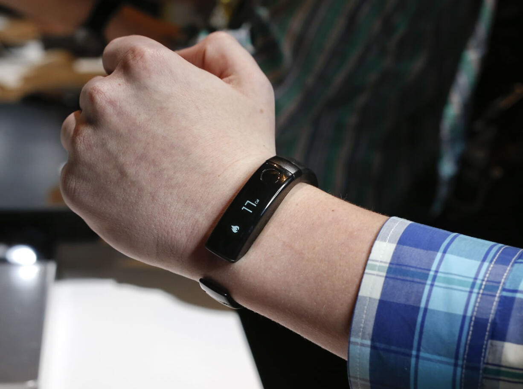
Measured from the camera, the black wristband @ 251,216 is 32 centimeters away.
As the crow flies, the black wristband @ 251,216 to the spot at pixel 173,66 is 9 centimeters.
The spot at pixel 170,133 lies at a distance from the spot at pixel 335,326 of about 12 centimeters.
From where the picture was taken, the spot at pixel 351,222 is about 32 centimeters away.
Along the camera's viewing axis, the spot at pixel 335,326 is 31 centimeters out.
The spot at pixel 170,133 appears at a camera distance of 34 centimeters.
From where the picture was taken, the spot at pixel 173,66 is about 35 centimeters away.
